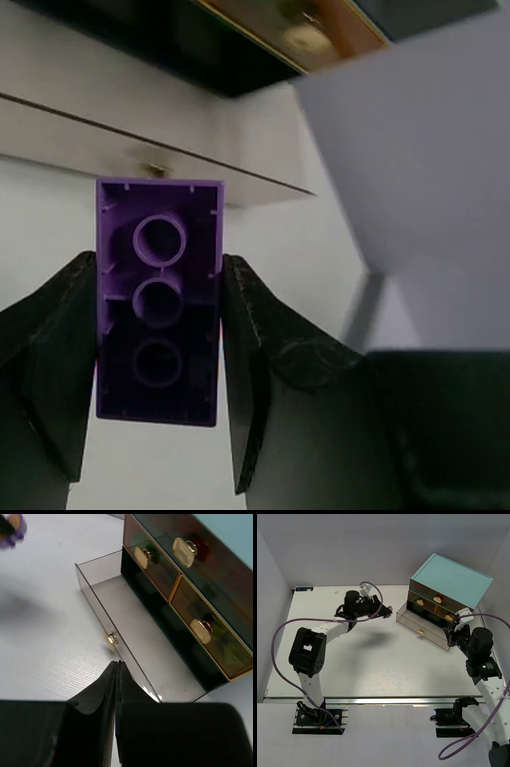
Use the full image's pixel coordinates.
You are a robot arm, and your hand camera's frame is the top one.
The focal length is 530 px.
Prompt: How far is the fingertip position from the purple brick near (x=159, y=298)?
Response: 0.6 inches

